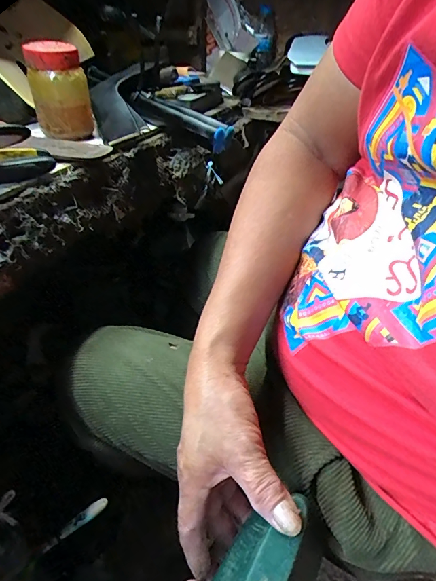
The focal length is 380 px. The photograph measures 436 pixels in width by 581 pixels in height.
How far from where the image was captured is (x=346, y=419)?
0.970ft

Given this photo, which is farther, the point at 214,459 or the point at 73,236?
the point at 73,236

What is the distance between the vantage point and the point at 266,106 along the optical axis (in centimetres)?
89.7

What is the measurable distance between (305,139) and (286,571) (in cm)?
33.5

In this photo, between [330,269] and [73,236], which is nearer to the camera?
[330,269]

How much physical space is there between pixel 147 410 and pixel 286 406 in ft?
0.483

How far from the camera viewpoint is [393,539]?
29.9cm

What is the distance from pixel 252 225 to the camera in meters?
0.340

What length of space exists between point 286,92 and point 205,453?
87.0cm

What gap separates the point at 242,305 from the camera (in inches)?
12.47

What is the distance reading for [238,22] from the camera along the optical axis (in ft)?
3.336

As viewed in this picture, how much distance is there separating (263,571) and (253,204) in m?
0.279

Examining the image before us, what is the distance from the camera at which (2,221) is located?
37.7 centimetres

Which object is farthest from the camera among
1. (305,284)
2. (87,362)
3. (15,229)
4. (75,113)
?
(75,113)

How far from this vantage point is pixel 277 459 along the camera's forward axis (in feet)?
1.086

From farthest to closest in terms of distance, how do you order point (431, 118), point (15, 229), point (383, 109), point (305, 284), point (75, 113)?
point (75, 113)
point (15, 229)
point (305, 284)
point (383, 109)
point (431, 118)

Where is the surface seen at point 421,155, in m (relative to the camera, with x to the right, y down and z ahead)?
(0.114, -0.076, 0.213)

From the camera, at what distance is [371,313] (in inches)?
9.59

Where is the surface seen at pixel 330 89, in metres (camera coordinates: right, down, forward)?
(0.092, -0.164, 0.312)

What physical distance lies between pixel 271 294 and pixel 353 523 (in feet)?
0.628

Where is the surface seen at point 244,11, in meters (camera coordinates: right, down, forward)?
(0.071, -0.740, 1.013)

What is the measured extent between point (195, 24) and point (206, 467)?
111.9 cm

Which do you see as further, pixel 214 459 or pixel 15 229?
pixel 15 229
